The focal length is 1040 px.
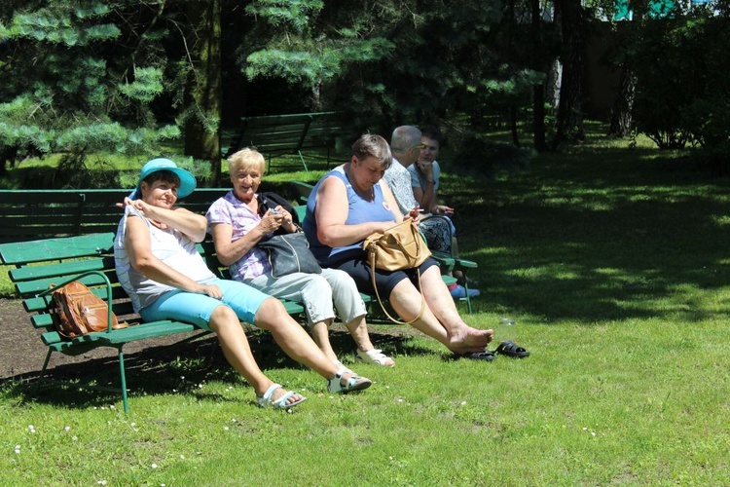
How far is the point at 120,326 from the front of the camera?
5.66m

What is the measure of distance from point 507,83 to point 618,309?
4282 millimetres

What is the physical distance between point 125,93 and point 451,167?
3.91 m

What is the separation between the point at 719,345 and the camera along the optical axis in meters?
6.50

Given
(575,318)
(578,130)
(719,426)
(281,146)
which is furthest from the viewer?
(578,130)

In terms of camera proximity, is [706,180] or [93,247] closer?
[93,247]

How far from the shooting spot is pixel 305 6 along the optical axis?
33.5 feet

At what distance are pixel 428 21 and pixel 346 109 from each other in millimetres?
1287

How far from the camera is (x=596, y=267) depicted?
945 cm

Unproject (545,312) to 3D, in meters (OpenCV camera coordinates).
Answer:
(1.35, 0.51, 7.77)

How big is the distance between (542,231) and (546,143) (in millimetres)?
9903

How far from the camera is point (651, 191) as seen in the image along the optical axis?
14172 mm

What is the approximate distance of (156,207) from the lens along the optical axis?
5.75 meters

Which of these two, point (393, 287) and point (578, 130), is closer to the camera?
point (393, 287)

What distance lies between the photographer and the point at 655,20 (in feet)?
54.4

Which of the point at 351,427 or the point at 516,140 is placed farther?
the point at 516,140

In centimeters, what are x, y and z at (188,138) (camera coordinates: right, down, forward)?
(-198, -117, 1166)

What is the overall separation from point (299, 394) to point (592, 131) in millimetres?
20774

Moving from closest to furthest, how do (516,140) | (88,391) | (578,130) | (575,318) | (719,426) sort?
(719,426)
(88,391)
(575,318)
(516,140)
(578,130)

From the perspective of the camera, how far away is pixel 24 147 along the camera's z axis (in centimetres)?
1005

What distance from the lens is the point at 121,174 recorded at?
10.2 metres

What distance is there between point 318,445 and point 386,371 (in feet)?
4.44

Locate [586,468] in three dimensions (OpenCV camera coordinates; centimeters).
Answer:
(93, 94, 437)
